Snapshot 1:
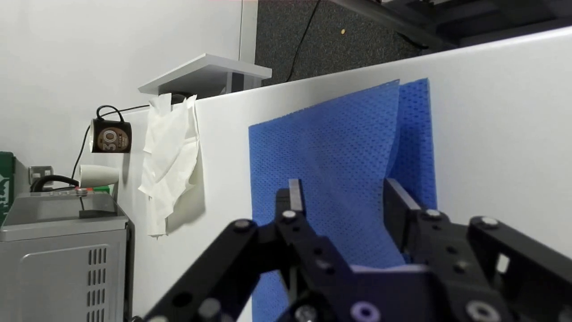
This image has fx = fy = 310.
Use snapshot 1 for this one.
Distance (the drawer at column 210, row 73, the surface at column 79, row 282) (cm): 56.4
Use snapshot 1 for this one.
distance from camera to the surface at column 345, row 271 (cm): 8.7
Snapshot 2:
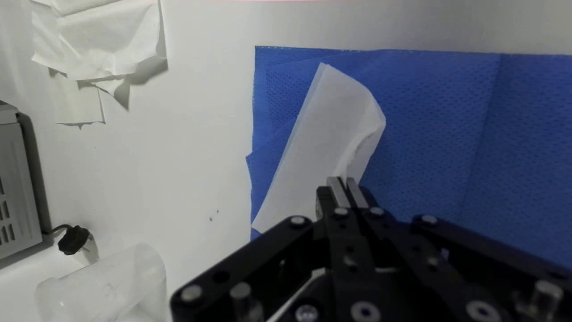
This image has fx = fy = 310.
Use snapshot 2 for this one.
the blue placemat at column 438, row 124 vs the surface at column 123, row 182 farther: surface at column 123, row 182
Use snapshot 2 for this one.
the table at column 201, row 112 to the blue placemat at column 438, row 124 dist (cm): 23.7
